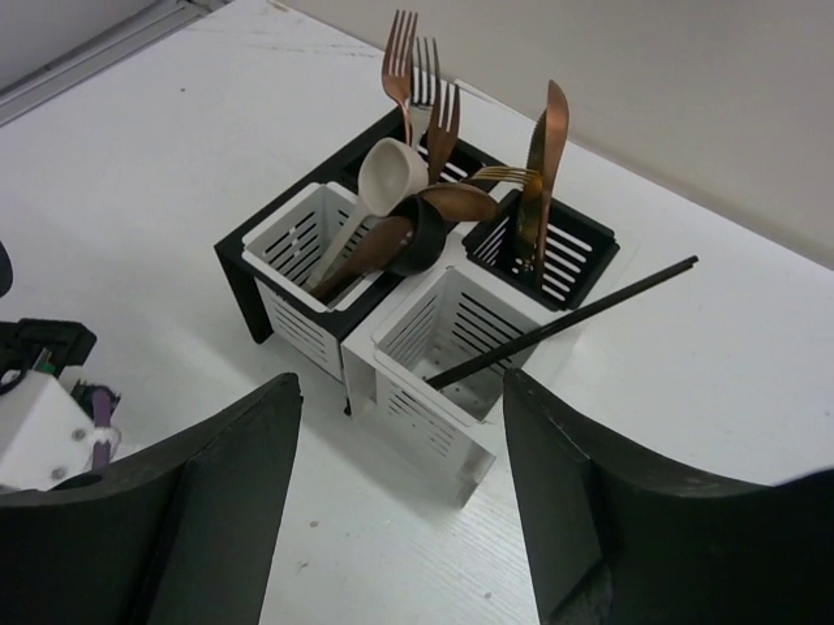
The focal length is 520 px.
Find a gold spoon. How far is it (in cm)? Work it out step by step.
Position in the image: (459, 202)
Endpoints: (426, 201), (495, 201)
Span in the image = 495 - 426 = 69 px
Real span: about 4.0 cm
Distance from the camera = focal length * real span / span in the image = 520 * 4.0 / 69 = 30.1 cm
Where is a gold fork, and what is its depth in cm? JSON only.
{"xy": [404, 26], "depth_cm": 38.5}
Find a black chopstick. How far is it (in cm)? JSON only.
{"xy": [464, 370], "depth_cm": 33.6}
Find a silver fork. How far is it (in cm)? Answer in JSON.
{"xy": [424, 94], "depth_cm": 38.6}
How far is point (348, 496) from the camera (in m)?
0.375
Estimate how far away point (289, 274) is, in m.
0.388
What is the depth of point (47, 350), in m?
0.302
